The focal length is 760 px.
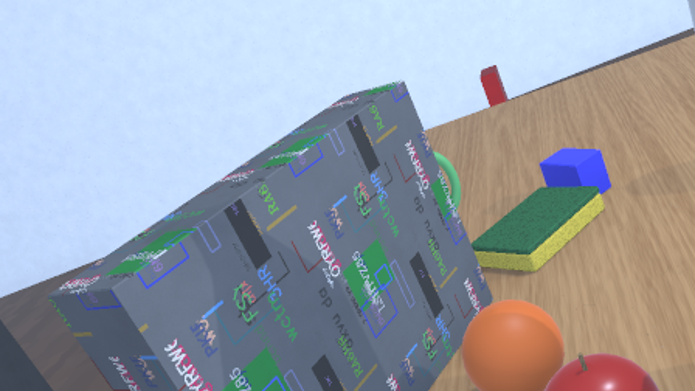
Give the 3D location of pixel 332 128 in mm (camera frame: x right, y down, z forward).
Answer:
(-8, -43, 507)

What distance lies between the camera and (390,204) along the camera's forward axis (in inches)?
21.03

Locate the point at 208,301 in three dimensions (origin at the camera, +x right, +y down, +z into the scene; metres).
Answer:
(-0.072, 0.056, 0.411)

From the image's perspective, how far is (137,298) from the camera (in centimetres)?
38.2

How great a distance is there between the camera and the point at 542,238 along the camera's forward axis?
0.633 m

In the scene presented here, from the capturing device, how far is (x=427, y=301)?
55.1cm

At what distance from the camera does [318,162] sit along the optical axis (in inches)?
19.19

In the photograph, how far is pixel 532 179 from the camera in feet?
2.735

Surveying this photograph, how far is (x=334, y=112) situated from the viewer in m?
0.556

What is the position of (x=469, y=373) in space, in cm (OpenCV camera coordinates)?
(7.6, 11.2, 46.6)

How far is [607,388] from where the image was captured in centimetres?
36.0

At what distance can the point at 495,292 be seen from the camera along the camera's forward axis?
0.630 metres
